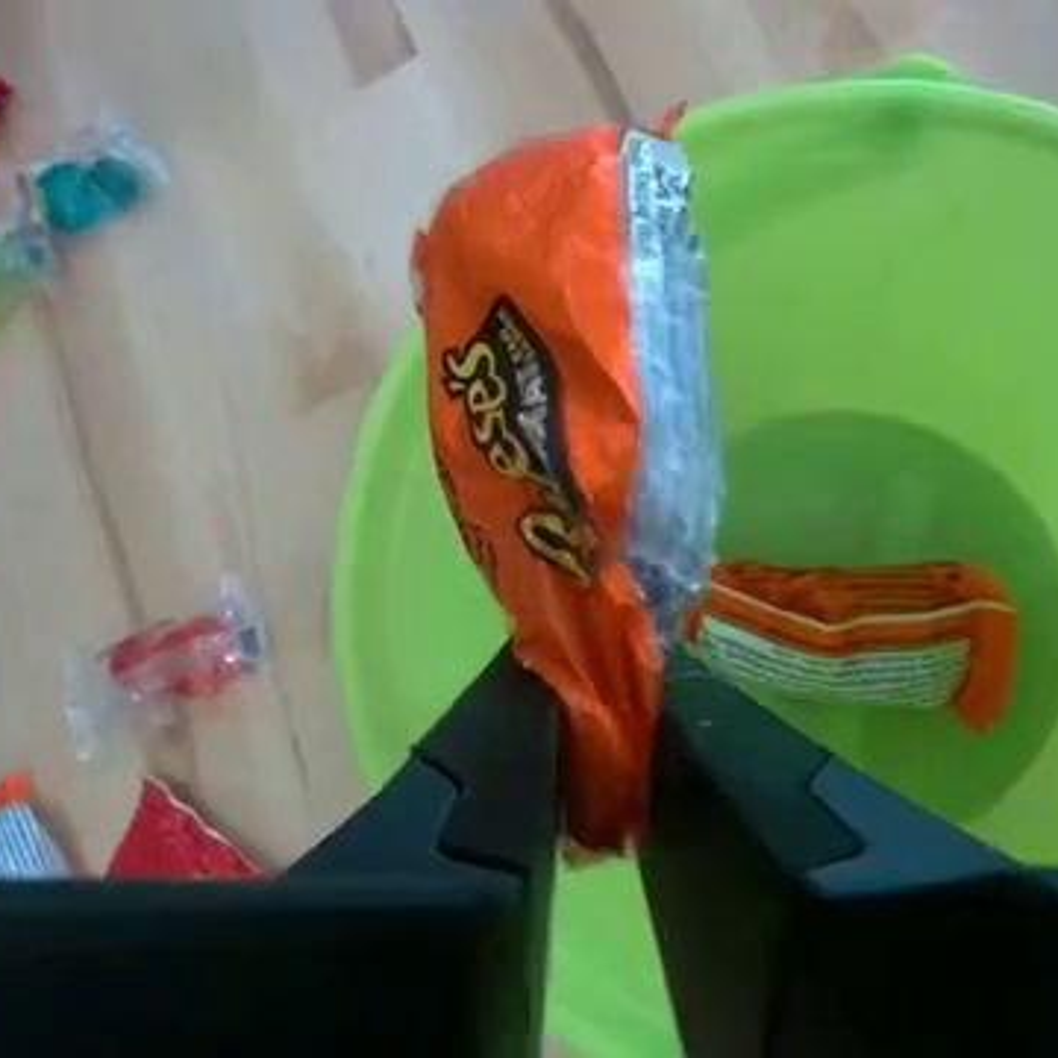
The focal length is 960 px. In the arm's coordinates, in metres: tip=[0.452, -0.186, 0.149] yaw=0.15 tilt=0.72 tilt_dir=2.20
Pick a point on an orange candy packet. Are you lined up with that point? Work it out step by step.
Orange candy packet: at (568, 442)
Spot straight below the gripper: (777, 740)
Error right in the picture ≈ 0.007 m (measured parallel to the ground, though from here the point appears left of the landing spot)
Error up in the picture ≈ 0.018 m
Picture right, in the arm's axes = (cos(yaw), sin(yaw)) = (cos(0.15), sin(0.15)) = (0.989, 0.149)
Picture up, in the arm's axes = (-sin(yaw), cos(yaw)) = (-0.149, 0.989)
Move = error right × picture right + error up × picture up = 0.007 × (0.989, 0.149) + 0.018 × (-0.149, 0.989) = (0.004, 0.019) m
Goal = tip + move = (0.452, -0.186) + (0.004, 0.019) = (0.456, -0.167) m
Length of the move = √(0.004² + 0.019²) = 0.019 m
Lined up (within 0.02 m)? 0.019 < 0.02, so yes
